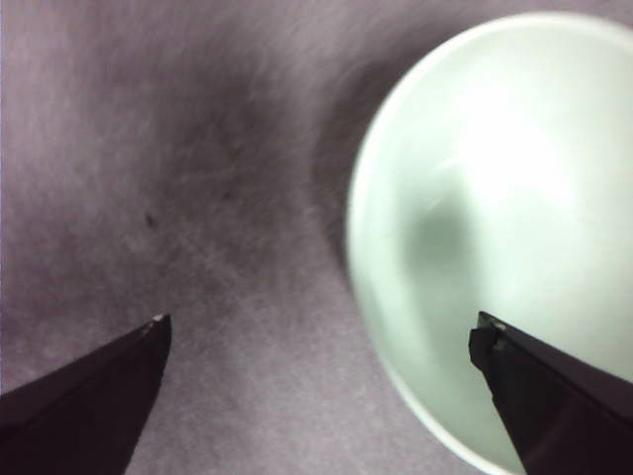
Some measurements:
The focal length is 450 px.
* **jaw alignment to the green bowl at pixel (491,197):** right 68mm; up 23mm
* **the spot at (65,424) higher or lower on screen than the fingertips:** lower
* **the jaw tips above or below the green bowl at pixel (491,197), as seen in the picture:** below
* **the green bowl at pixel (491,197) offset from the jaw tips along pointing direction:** 61mm
